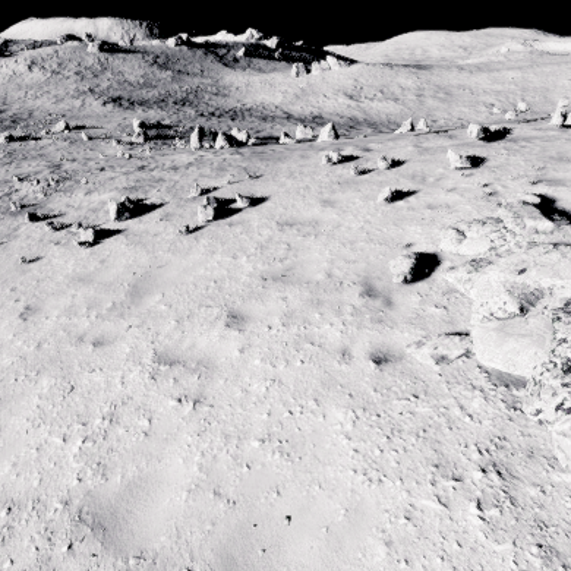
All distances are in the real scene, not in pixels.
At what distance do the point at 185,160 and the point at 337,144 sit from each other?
744 cm

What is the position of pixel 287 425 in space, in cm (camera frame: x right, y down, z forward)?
(3, 144, 479)

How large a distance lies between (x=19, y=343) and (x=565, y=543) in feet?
24.8

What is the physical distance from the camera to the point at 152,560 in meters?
3.97

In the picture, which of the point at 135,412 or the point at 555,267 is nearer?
the point at 555,267

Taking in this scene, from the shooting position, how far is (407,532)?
11.7 feet

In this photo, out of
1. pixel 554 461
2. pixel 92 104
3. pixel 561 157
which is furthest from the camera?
pixel 92 104

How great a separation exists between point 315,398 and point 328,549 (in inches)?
63.4

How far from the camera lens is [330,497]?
4001 mm

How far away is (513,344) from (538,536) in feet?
5.74

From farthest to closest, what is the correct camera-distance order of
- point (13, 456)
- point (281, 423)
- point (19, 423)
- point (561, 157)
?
point (561, 157), point (19, 423), point (13, 456), point (281, 423)

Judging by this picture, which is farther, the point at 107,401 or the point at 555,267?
the point at 107,401

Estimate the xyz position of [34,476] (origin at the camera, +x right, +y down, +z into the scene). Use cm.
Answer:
(-267, 204, 511)

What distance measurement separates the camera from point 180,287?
800 cm

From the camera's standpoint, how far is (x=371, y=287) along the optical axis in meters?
6.54

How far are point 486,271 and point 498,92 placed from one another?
2676 inches

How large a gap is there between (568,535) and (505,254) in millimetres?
3190

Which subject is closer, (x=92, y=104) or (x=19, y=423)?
(x=19, y=423)

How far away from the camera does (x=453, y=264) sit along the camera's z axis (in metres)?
6.53

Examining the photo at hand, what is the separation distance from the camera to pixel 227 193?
1221cm

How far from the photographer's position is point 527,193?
7376mm

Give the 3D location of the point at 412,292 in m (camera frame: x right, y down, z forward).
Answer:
(1.71, 0.09, 6.19)

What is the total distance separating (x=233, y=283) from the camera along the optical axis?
25.3 feet
